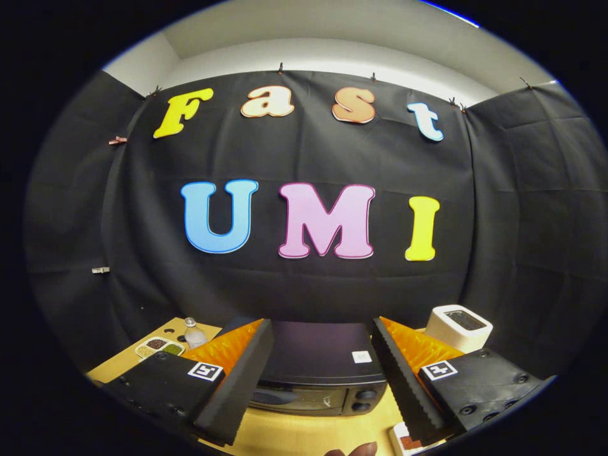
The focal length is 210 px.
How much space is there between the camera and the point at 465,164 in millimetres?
790

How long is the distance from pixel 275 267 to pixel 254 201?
0.295 m

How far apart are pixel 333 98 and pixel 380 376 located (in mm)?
1106

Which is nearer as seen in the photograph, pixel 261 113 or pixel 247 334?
pixel 247 334

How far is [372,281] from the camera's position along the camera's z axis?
748 millimetres

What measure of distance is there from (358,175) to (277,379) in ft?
2.556

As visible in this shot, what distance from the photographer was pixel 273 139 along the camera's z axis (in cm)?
77.6

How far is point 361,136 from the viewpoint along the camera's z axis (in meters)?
0.783

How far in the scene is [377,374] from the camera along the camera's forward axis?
22.3 centimetres

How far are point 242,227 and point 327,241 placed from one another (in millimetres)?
324

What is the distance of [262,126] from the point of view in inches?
30.52

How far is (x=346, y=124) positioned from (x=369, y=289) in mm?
795

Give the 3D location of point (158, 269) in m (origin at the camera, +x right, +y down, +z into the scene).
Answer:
(-0.651, 0.198, 0.740)

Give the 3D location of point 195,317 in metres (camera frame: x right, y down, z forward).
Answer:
(-0.494, 0.444, 0.751)

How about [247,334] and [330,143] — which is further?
[330,143]

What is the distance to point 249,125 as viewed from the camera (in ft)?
2.539

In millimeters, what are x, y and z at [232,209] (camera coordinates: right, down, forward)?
(-276, -81, 769)

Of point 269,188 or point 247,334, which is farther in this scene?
point 269,188

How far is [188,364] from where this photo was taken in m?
0.063

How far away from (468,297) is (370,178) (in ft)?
2.753

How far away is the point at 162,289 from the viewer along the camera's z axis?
2.429 feet
